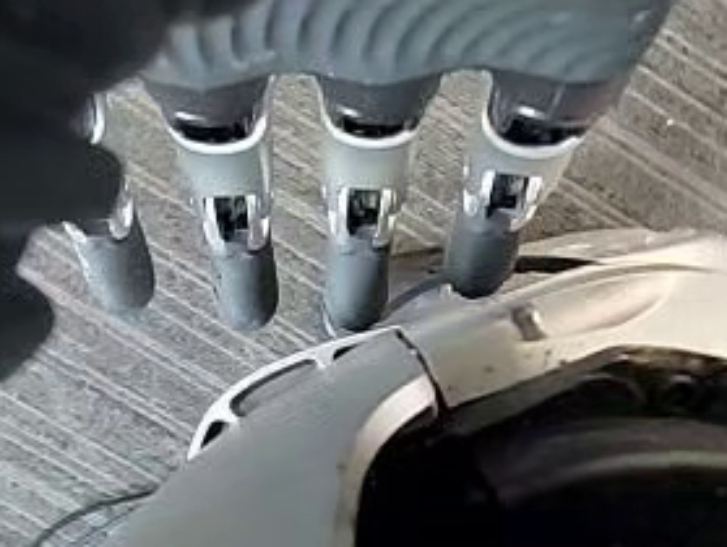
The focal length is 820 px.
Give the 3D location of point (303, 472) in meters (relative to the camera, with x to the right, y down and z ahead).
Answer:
(-0.010, 0.033, 0.135)

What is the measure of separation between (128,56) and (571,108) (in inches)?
2.93

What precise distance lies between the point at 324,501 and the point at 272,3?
0.240ft

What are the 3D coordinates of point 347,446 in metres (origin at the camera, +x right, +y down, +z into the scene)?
(-0.003, 0.031, 0.145)

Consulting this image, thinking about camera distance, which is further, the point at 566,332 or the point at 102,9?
the point at 566,332

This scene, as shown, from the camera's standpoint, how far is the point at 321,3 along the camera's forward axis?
83mm

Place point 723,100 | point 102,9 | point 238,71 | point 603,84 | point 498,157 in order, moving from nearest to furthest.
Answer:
point 102,9 → point 238,71 → point 603,84 → point 498,157 → point 723,100

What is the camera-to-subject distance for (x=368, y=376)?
180 mm

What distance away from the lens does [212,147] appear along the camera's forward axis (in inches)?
5.15

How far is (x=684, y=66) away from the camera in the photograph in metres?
0.63

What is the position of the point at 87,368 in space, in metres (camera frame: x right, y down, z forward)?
(-0.219, 0.074, 0.634)

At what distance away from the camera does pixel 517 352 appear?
0.23 m

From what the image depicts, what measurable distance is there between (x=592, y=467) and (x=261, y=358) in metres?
0.48

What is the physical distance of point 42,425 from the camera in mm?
640

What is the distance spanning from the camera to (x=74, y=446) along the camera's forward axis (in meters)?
0.64

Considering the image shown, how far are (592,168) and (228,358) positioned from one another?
0.30 metres

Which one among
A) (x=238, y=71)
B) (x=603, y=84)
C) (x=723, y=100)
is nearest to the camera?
(x=238, y=71)

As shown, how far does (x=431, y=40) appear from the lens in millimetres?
88

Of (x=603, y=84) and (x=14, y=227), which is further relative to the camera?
(x=603, y=84)

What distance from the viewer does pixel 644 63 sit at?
24.77 inches

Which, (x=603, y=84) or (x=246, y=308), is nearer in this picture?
(x=603, y=84)

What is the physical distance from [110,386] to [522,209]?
518 mm

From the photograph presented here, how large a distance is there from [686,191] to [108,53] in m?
0.63
